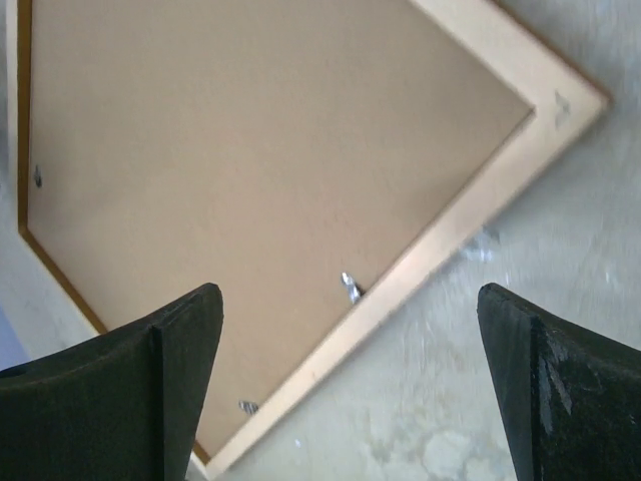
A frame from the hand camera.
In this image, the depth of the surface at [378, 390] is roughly 10.1 inches.
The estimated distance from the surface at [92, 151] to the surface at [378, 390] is 11.2 inches.
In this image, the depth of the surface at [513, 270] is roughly 7.1 inches.
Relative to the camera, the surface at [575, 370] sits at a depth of 3.2 inches.
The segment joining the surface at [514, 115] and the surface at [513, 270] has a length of 2.5 inches.
